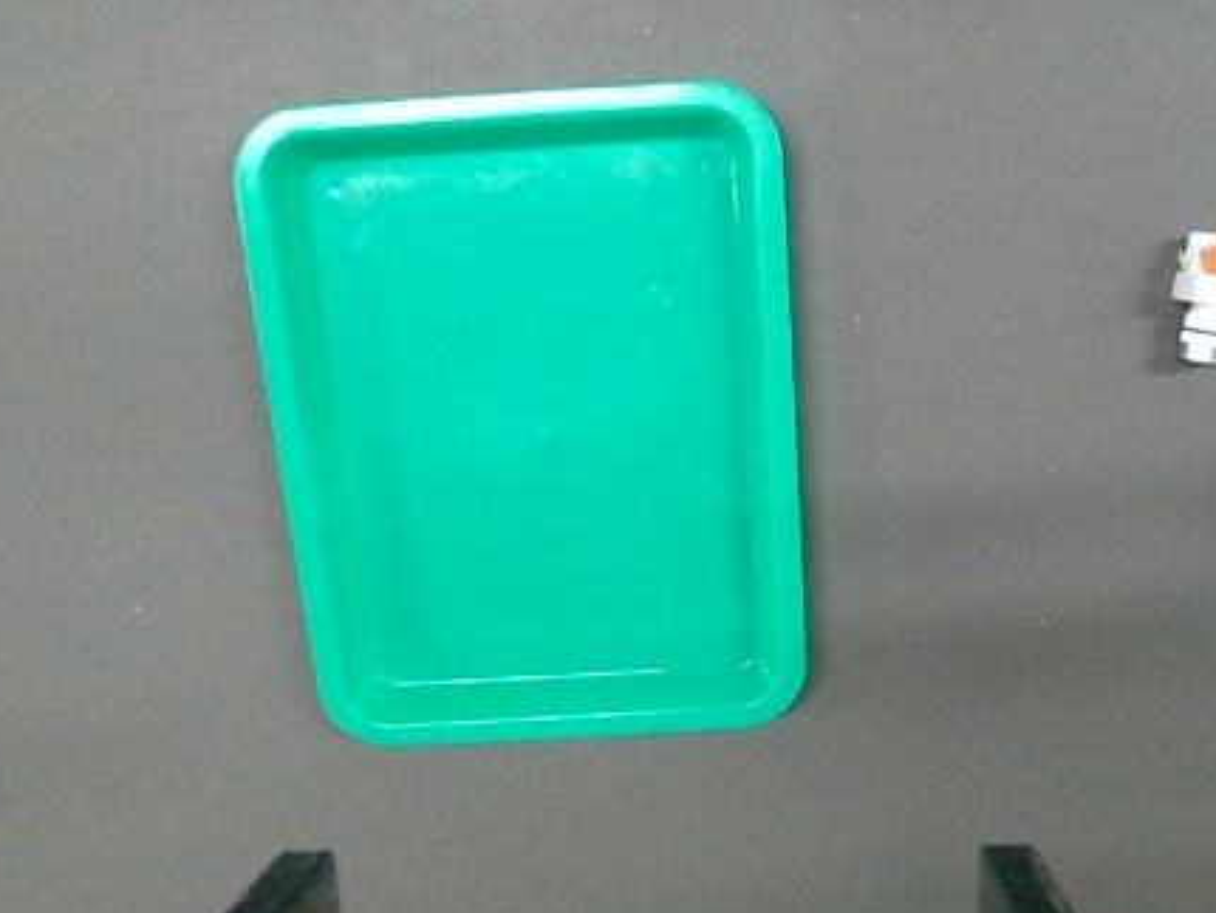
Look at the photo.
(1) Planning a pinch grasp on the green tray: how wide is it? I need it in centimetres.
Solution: 26.0 cm
